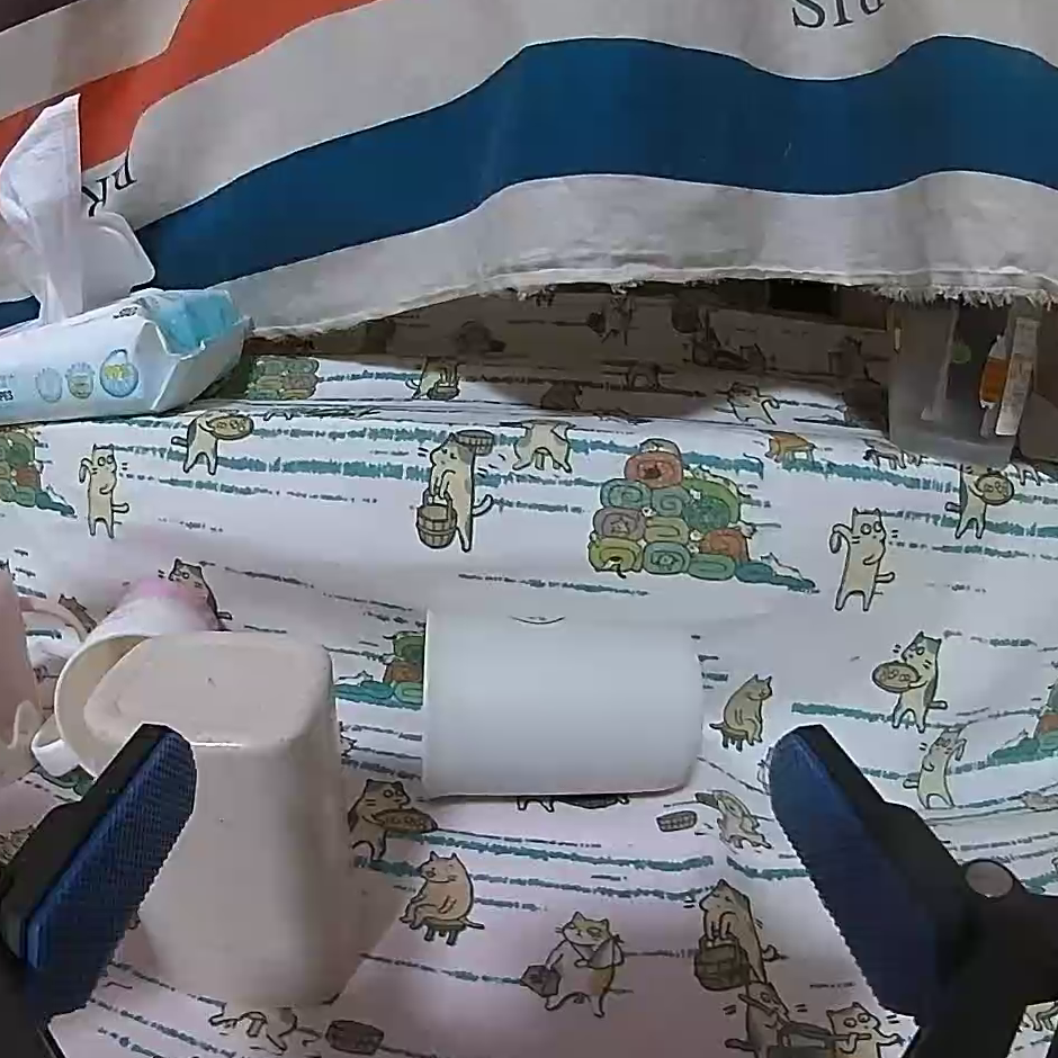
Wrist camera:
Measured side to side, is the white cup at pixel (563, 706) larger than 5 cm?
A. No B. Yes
B.
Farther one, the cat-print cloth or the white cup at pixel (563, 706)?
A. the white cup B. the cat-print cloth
A.
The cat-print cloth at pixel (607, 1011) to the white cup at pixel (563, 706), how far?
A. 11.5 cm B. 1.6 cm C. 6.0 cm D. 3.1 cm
A.
